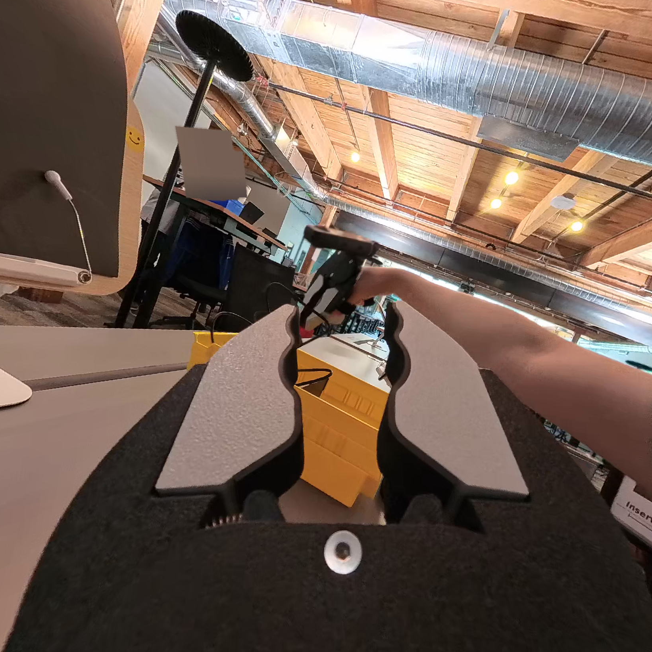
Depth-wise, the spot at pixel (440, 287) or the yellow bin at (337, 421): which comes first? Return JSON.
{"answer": "yellow bin at (337, 421)"}
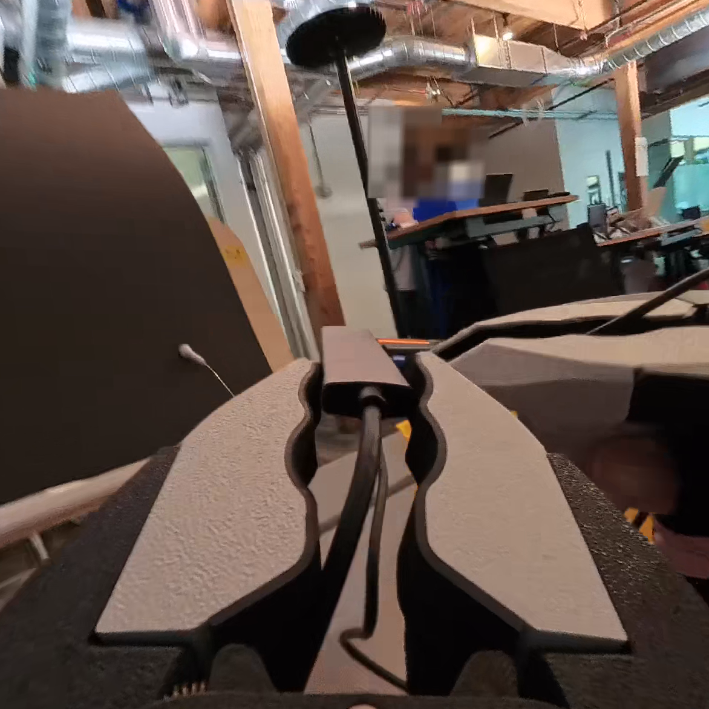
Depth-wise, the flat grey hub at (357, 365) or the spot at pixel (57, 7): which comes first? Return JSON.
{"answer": "flat grey hub at (357, 365)"}
